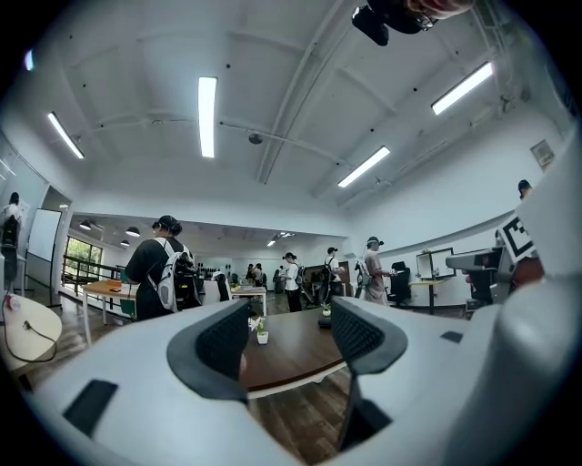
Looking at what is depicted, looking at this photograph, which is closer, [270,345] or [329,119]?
[270,345]

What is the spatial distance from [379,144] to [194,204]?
4088 mm

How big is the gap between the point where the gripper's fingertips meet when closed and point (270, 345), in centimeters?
68.0

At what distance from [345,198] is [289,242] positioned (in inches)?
118.30

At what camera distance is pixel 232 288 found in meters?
2.70

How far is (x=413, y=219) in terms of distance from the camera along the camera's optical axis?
2.50 metres

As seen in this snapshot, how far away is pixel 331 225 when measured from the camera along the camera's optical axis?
12.920 ft

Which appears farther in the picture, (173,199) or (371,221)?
(371,221)

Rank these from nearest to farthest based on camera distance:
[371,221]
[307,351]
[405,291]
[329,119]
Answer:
[307,351]
[329,119]
[405,291]
[371,221]

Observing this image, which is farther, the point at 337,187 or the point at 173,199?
the point at 337,187

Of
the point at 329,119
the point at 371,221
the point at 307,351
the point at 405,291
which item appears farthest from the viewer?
the point at 371,221

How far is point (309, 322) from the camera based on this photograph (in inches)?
33.94

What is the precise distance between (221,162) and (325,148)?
2.35m

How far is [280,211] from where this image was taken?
3399 mm

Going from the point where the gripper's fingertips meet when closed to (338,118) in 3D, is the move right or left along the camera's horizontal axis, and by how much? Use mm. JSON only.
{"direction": "right", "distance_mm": 834}

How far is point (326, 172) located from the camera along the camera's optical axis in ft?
10.55

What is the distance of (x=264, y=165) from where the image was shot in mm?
2924

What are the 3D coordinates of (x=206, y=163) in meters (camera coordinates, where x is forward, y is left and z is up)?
(2.812, 1.978, 1.635)

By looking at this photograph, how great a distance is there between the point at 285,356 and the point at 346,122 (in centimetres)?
301.2

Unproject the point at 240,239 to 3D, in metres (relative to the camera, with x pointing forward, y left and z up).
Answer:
(5.385, 1.979, -0.345)

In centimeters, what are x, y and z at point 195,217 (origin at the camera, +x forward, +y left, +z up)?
(256.4, 196.6, 30.1)

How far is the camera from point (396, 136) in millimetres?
1951

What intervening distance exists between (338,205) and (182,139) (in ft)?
14.73

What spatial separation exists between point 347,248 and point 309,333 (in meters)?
3.85

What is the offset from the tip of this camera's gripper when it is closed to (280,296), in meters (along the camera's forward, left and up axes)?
(5.818, 0.409, -2.923)

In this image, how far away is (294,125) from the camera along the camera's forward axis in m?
1.95

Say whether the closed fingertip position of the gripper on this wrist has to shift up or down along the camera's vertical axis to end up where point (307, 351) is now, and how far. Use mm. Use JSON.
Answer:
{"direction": "down", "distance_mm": 476}
